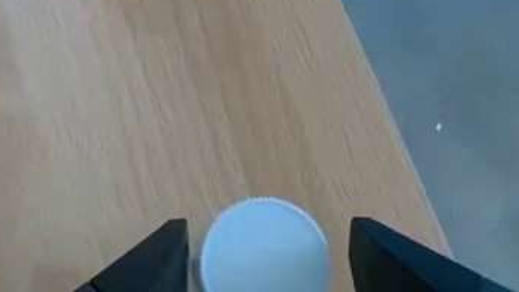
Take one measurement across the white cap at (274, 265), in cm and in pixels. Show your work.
Real span ≈ 2.6 cm
Edge pixels: (199, 265), (328, 265)
Span in pixels = 328 - 199 = 129 px
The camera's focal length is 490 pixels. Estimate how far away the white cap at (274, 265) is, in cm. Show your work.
Depth = focal length * real span / span in pixels = 490 * 2.6 / 129 = 9.9 cm
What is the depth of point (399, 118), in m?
1.221
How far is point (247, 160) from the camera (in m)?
0.160
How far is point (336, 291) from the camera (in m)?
0.153
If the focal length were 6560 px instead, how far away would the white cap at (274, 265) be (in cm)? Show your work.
Depth = focal length * real span / span in pixels = 6560 * 2.6 / 129 = 132.2 cm
